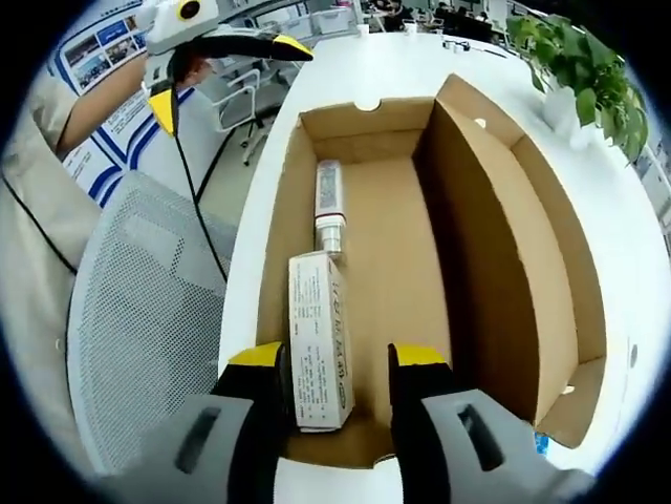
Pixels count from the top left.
Could you estimate how far the spot at (214,321) is from the camera? (Unit: centimeters)

25.5

Could you estimate how far the spot at (197,218) is from the camera? (Unit: centimeters)

22.7

Could you estimate how far the spot at (428,195) is from the camera? (Unit: centimeters)

22.8

Could you estimate how far the spot at (383,335) is from the camera? (Unit: centimeters)

17.4

Could you estimate how far the spot at (352,212) is from the camera? (Unit: centimeters)

23.7

